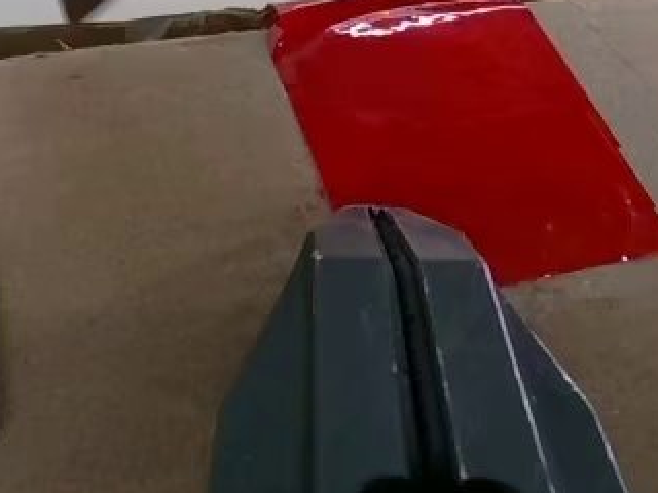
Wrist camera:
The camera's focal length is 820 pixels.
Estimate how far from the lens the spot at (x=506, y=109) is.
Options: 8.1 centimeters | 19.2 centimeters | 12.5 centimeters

12.5 centimeters

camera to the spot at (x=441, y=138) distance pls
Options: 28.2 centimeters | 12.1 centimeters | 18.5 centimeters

12.1 centimeters

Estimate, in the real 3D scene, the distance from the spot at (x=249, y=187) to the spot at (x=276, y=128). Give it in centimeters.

1.2 centimeters

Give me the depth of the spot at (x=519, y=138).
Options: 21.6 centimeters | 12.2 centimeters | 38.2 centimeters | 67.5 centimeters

12.2 centimeters

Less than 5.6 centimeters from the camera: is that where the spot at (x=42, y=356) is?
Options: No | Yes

No

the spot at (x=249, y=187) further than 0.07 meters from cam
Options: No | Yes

Yes

